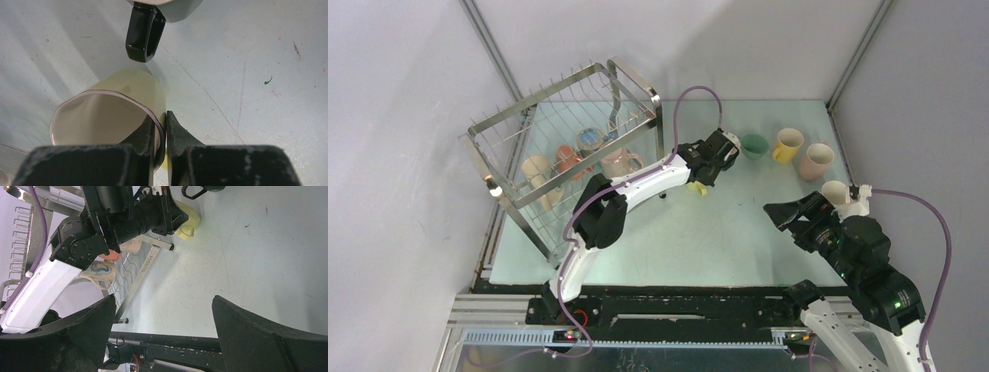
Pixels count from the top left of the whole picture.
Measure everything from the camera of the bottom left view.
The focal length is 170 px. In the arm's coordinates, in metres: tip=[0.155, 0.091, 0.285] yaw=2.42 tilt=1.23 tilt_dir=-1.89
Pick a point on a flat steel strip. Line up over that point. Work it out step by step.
Flat steel strip: at (148, 262)
Where the gripper would land: (267, 301)
Error right in the image: about -0.317 m
Error up in the image: about 0.132 m
Image right, in the arm's axes = (cos(yaw), sin(yaw)) = (cos(2.42), sin(2.42)) = (-0.751, 0.661)
Image up, in the arm's axes = (-sin(yaw), cos(yaw)) = (-0.661, -0.751)
Move = error right * image right + error up * image up = -0.317 * (-0.751, 0.661) + 0.132 * (-0.661, -0.751) = (0.151, -0.309) m
New position = tip + move = (0.155, 0.091) + (0.151, -0.309) = (0.306, -0.218) m
Distance to move = sqrt(0.151^2 + (-0.309)^2) = 0.344 m
Already lined up (within 0.02 m)? 0.344 >= 0.02, so no
